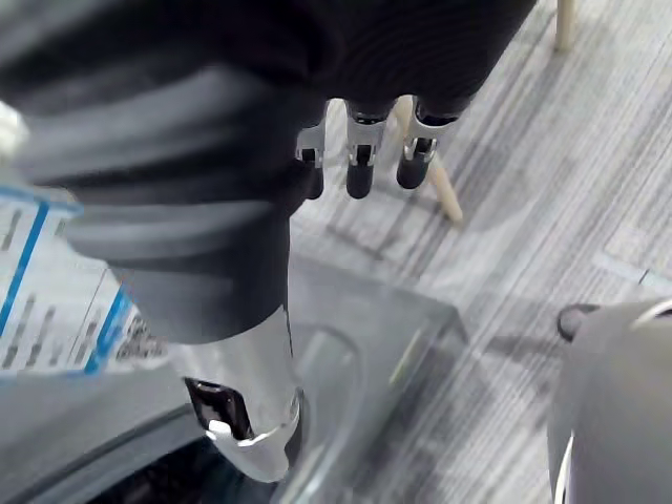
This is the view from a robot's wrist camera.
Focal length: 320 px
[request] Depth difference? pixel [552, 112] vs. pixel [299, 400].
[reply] 46 cm
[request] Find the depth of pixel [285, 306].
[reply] 7 cm
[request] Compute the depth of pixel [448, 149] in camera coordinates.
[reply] 62 cm
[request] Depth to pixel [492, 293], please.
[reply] 54 cm
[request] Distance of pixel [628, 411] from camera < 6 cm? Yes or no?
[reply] no
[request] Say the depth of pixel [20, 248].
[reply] 11 cm
